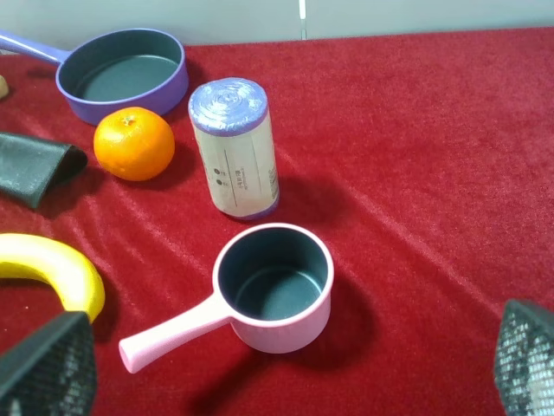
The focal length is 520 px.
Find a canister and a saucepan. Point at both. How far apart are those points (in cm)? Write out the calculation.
Canister: at (235, 147), depth ≈ 40.3 cm
Saucepan: at (275, 287), depth ≈ 42.3 cm
Gap in the image plane ≈ 11.5 cm
Depth gap = 42.3 - 40.3 = 2.0 cm
Distance = √(gap in the image plane² + depth gap²) = √(11.5² + 2.0²) = 11.7 cm
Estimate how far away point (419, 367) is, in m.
0.38
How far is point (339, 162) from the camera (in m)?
0.51
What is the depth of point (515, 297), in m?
0.40
